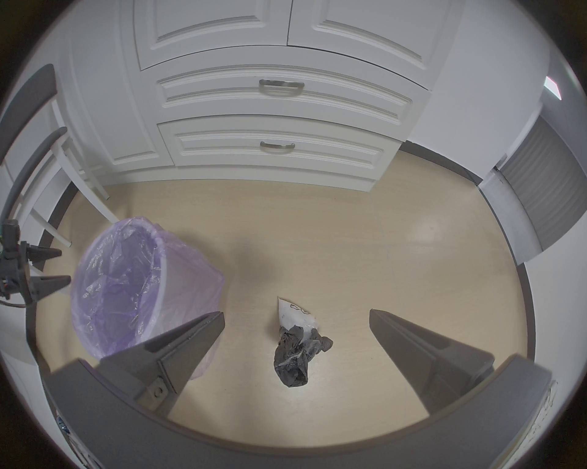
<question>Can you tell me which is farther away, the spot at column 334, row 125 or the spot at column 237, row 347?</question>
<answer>The spot at column 334, row 125</answer>
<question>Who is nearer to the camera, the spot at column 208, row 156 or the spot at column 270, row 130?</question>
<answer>The spot at column 270, row 130</answer>
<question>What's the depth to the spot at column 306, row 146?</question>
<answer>About 459 mm</answer>
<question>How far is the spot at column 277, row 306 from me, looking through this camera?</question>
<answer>About 388 mm</answer>
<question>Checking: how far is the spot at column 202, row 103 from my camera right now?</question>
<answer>About 316 mm</answer>
